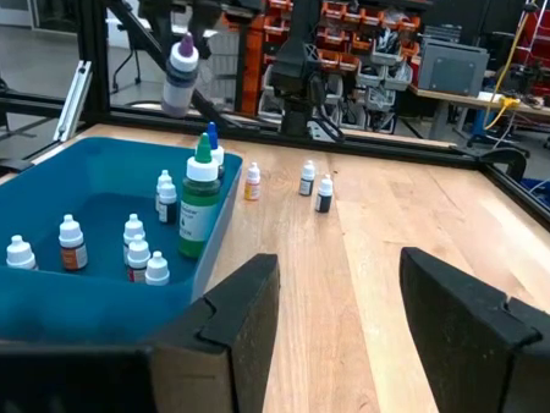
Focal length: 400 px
Going 8.9cm along the direction the fingers point: short of the small white-capped bottle at (20, 248) still? Yes or no?
Yes.
Work out how far the taller green bottle at (201, 188) is from the camera's viewpoint. Answer in a sentence.
It's roughly 34.7cm from the lens.
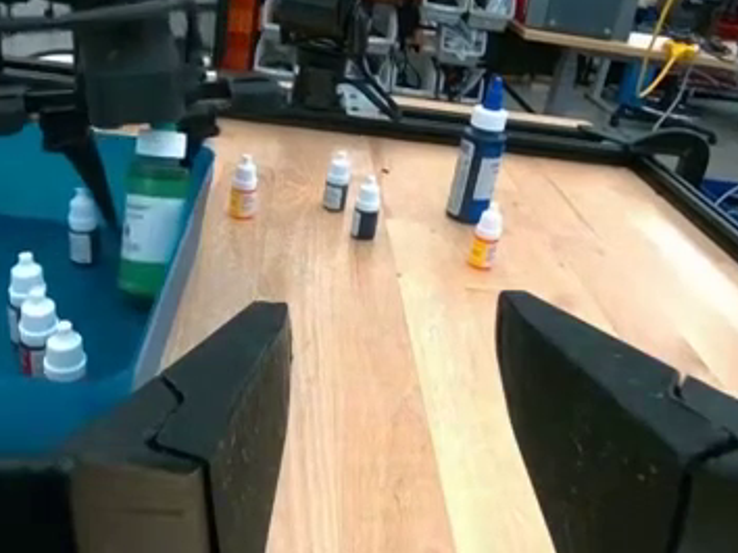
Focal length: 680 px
Going 14cm along the direction the fingers point: short of the small white-capped bottle at (84, 226) still? Yes or no?
Yes.
Work out how far the white cap at (65, 355) is from the camera's viewpoint. Answer in a sentence.
It's roughly 27.4cm from the lens.
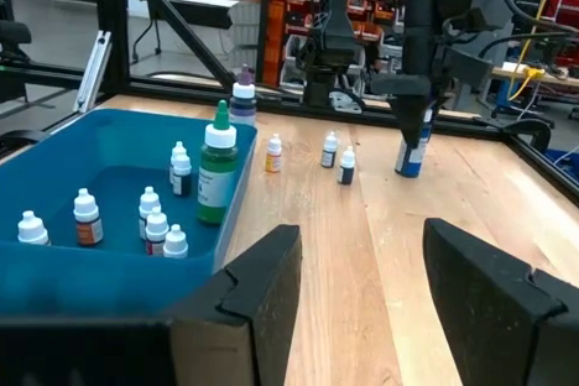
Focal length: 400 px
Going 29cm along the direction the fingers point: short of the small white-capped bottle at (176, 245) still? Yes or no?
No.
Work out how far the taller green bottle at (219, 150) is from the camera's viewpoint. Answer in a sentence.
It's roughly 34.4cm from the lens.
